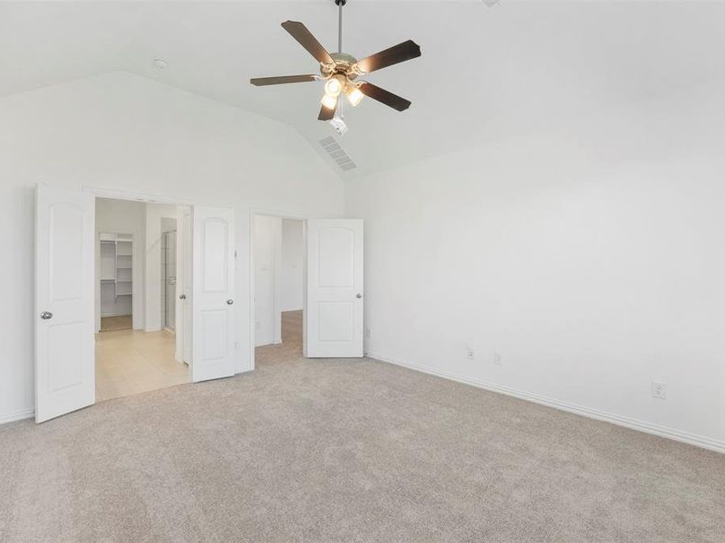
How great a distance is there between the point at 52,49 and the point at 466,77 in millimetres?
3326

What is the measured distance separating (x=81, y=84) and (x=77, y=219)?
1.35m

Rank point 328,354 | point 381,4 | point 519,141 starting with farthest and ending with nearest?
point 328,354 > point 519,141 > point 381,4

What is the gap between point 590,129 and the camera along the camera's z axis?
3255mm

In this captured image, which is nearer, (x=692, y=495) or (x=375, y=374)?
(x=692, y=495)

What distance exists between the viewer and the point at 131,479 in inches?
88.9

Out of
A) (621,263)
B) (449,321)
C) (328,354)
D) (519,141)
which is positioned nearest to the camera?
(621,263)

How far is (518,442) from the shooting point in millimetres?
2782

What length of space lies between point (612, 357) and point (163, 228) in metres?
7.55

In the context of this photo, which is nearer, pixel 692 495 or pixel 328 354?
pixel 692 495

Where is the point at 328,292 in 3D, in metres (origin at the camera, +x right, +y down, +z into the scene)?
(-0.50, 0.31, 5.23)

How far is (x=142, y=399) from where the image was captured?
356 centimetres

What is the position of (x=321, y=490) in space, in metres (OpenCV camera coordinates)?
(-0.25, 1.34, 2.17)

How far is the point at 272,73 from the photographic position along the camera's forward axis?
363 centimetres

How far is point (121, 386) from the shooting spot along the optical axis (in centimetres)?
390

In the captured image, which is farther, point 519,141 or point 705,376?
point 519,141

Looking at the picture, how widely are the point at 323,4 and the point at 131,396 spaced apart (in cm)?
399

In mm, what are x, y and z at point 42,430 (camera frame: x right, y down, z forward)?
(-2620, 1300, 2903)

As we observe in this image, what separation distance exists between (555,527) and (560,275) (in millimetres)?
2253

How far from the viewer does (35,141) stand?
3204 mm

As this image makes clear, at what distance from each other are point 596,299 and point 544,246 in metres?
0.67

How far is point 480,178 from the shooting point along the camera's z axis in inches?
160

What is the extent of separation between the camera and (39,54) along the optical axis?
104 inches
